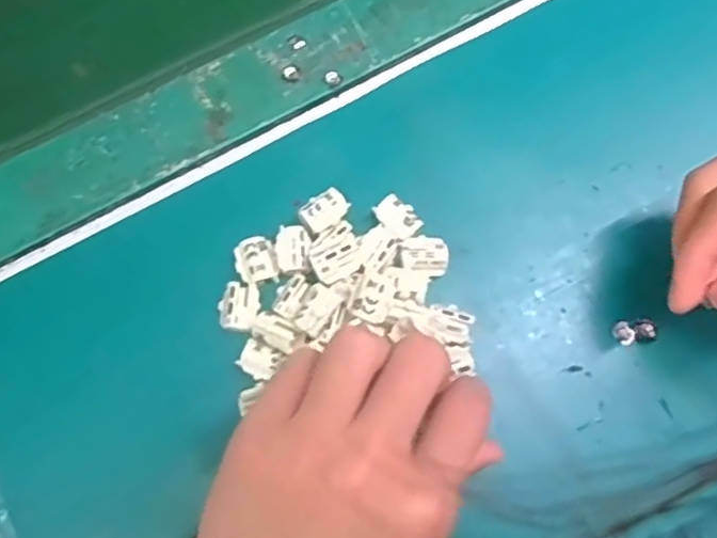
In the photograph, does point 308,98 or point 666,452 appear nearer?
point 666,452

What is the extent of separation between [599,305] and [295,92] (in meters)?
0.187

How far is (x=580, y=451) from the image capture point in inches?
12.72

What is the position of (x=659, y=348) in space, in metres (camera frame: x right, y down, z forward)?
(0.141, 0.036, 0.337)

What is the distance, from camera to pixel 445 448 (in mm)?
256

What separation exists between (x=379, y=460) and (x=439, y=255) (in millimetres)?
123

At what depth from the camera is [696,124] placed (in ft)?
1.253

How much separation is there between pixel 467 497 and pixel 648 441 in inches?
3.46

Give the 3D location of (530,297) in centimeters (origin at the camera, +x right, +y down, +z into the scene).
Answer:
(8.3, 1.2, 34.1)

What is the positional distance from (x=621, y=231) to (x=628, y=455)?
106mm

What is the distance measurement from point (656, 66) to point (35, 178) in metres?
0.343

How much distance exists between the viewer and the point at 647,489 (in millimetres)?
319

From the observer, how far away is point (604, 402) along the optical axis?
1.083 ft

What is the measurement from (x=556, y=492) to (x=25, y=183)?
288 mm

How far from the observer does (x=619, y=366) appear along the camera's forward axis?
335mm

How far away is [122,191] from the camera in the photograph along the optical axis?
33.7 centimetres

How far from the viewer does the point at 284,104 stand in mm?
355

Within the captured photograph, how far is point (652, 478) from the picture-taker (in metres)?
0.320

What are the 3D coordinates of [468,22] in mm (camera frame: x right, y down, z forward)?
(61, -138, 377)

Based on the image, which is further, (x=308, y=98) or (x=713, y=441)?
(x=308, y=98)
